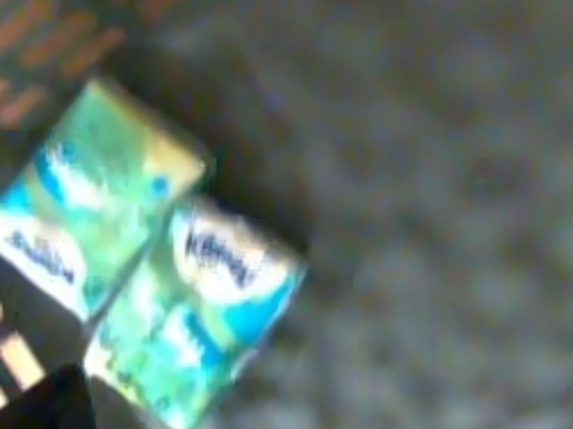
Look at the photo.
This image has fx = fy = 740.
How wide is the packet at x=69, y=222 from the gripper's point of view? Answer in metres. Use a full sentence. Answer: The span of the packet at x=69, y=222 from edge to edge is 0.050 metres.
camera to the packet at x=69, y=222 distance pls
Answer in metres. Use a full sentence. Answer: Seen from the camera, the packet at x=69, y=222 lies at a depth of 0.261 metres.
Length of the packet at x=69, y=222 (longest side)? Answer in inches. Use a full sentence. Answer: End to end, the packet at x=69, y=222 spans about 2.9 inches.
